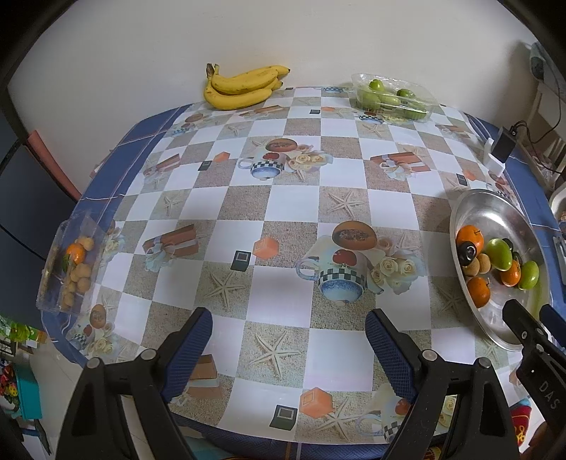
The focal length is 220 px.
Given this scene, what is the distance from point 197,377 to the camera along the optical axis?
7.46 inches

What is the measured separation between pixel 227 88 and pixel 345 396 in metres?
0.605

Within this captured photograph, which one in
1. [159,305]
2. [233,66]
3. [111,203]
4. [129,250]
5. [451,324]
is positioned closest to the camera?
[451,324]

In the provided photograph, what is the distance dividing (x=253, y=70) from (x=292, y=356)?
0.605m

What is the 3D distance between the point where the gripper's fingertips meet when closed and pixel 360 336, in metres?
0.113

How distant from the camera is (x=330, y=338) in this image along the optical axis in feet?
0.660

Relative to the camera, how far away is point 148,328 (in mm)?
222

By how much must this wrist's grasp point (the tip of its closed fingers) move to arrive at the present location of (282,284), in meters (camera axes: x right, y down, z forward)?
(-0.005, 0.003, 0.102)

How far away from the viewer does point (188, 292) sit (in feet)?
0.789

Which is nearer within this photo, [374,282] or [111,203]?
[374,282]

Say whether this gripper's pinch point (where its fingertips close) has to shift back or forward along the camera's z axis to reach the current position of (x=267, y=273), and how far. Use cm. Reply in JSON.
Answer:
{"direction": "forward", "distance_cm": 10.9}

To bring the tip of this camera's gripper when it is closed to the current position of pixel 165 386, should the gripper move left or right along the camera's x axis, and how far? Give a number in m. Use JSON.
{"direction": "left", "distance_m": 0.043}

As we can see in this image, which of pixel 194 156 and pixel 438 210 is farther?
pixel 194 156

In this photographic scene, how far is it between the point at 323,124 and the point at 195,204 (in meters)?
0.273

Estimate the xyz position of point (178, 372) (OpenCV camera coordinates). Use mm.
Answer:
(-43, 49, 69)

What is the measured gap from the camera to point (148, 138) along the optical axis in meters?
0.456

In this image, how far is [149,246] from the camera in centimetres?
28.0

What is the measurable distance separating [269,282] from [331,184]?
0.161m

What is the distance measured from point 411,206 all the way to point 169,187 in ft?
1.278

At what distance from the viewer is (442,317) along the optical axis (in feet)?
0.623

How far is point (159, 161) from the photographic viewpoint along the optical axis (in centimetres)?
38.0

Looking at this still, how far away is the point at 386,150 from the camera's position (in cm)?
31.2

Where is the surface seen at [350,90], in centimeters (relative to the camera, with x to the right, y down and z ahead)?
(16.5, -41.2, 43.7)

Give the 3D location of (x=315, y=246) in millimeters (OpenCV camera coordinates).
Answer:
(33, -3, 250)

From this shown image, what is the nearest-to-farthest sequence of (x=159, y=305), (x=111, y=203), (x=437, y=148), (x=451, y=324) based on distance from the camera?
(x=451, y=324) < (x=159, y=305) < (x=437, y=148) < (x=111, y=203)

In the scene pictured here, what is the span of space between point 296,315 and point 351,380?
3.47 inches
